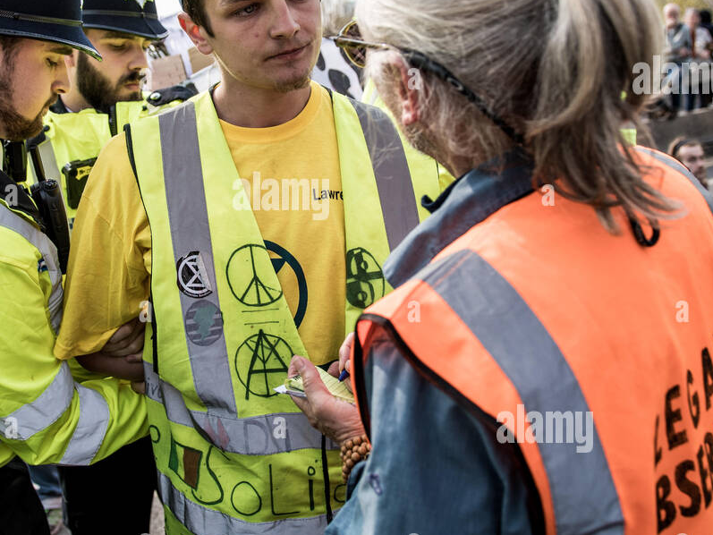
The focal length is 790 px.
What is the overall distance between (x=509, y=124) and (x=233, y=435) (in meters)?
1.09

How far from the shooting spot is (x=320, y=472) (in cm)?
198

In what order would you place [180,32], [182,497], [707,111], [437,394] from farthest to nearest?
[707,111]
[180,32]
[182,497]
[437,394]

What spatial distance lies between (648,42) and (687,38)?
14.3 metres

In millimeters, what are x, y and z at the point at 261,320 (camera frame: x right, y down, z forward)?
(-233, 130, 1935)

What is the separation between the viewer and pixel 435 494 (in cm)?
111

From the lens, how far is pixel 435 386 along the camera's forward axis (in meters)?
1.09

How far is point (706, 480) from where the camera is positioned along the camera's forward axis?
130 cm

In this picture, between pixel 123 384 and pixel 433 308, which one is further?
pixel 123 384

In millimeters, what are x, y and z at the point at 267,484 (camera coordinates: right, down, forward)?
(-220, 529, 1946)

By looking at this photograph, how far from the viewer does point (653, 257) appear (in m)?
1.23

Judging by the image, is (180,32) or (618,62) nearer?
(618,62)

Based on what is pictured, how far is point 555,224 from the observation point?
3.86ft

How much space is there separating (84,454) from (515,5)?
61.6 inches

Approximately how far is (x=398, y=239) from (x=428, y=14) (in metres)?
0.92

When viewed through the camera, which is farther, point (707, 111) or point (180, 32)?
point (707, 111)

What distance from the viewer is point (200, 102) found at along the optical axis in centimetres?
214

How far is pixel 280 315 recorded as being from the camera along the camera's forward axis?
1934 millimetres

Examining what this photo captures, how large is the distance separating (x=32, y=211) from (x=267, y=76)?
73 centimetres

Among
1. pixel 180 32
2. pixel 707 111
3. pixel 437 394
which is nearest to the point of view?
pixel 437 394

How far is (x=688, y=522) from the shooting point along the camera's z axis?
1253 millimetres

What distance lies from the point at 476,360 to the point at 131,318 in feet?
4.25

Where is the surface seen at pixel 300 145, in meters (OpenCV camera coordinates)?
(-0.15, -0.33, 2.14)
